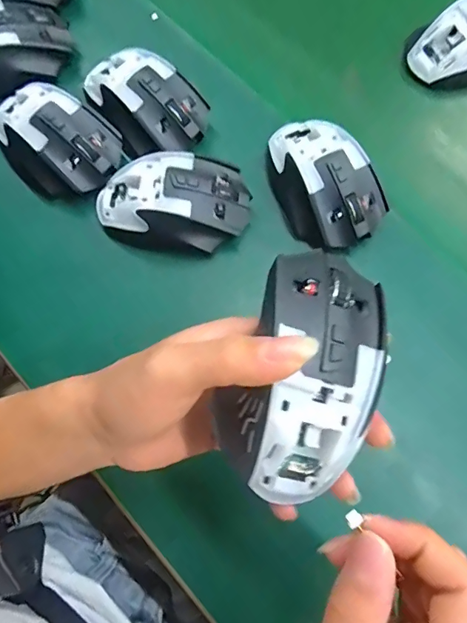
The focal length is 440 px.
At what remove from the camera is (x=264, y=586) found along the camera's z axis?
282 mm

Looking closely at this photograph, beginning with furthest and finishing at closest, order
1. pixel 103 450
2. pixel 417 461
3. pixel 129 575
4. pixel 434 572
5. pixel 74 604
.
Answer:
1. pixel 129 575
2. pixel 74 604
3. pixel 417 461
4. pixel 103 450
5. pixel 434 572

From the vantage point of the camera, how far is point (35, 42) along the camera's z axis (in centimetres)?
37.9

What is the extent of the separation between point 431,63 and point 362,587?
43.2 cm

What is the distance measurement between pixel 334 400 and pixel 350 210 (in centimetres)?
18.4

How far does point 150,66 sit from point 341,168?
17.9cm

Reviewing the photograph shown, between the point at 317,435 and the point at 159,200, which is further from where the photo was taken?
the point at 159,200

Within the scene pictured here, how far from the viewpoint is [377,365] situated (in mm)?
192

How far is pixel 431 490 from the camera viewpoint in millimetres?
288

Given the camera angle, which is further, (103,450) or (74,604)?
(74,604)

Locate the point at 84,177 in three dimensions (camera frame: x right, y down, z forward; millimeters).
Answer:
(-119, -107, 353)

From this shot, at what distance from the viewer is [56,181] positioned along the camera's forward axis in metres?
0.355

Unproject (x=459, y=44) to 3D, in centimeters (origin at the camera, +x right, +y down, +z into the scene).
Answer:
(20.1, -23.6, 38.8)

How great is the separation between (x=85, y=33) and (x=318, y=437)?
1.471 ft

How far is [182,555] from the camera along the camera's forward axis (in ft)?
0.984

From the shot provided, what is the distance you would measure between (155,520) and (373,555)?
188 millimetres

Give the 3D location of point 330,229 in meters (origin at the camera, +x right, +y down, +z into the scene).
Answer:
(0.074, -0.062, 0.333)

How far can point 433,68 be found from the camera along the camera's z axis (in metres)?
0.402

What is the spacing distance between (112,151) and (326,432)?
0.919ft

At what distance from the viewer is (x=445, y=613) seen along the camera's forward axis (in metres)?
0.152

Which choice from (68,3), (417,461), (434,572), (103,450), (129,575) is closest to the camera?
(434,572)

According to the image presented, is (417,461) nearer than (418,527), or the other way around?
(418,527)

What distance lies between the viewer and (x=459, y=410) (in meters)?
0.324
